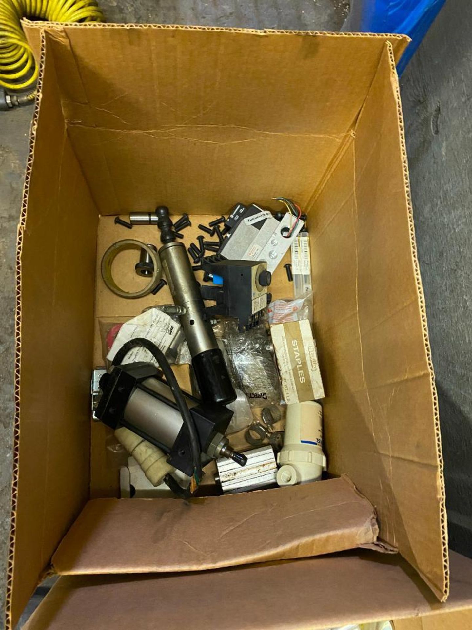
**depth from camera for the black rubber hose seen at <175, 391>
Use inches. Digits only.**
26.6

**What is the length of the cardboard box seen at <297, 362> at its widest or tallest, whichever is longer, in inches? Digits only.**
4.3

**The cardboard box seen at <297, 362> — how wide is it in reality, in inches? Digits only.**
2.1

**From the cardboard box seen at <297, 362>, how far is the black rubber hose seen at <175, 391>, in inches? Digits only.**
7.1

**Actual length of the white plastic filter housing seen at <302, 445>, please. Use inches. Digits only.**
4.3

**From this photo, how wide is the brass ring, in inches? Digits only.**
3.5

